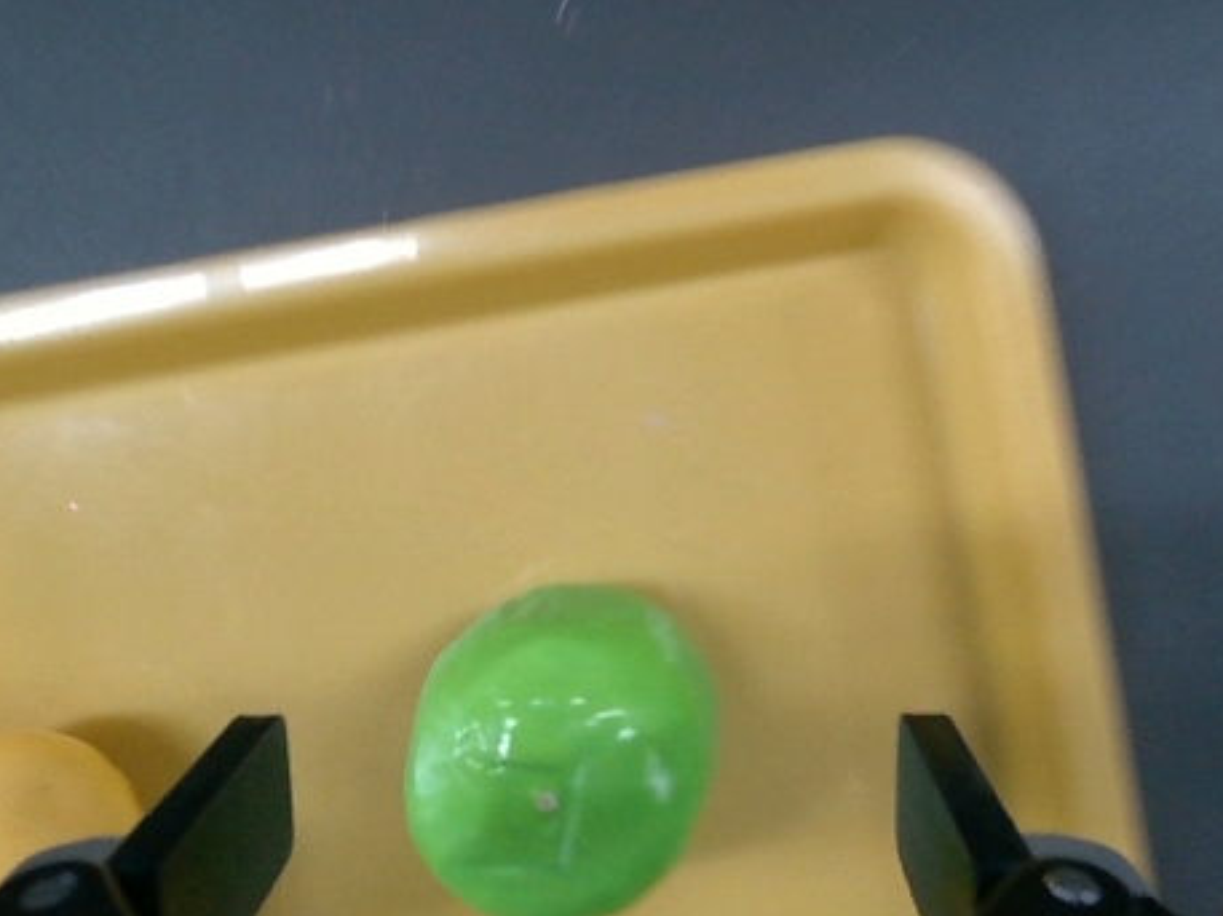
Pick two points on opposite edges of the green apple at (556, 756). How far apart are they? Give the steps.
Physical size ≈ 6.9 cm
Endpoints: (408, 756), (715, 756)
Size in the image = 715 - 408 = 307 px
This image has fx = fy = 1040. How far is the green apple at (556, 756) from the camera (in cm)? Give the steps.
Distance from the camera = focal length × physical size / size in the image = 1040 × 6.9 / 307 = 23.4 cm
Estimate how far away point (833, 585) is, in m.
0.29
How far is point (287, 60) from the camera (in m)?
0.29
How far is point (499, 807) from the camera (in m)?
0.22
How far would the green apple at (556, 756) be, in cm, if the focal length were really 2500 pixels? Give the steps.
Distance from the camera = focal length × physical size / size in the image = 2500 × 6.9 / 307 = 56.2 cm
